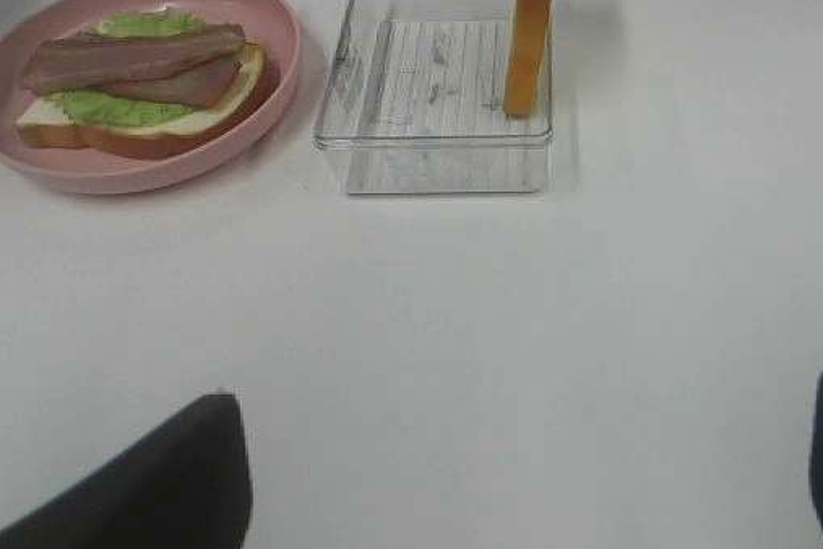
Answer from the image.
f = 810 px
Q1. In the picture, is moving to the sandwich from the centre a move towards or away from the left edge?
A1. towards

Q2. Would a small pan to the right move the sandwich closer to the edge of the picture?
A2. yes

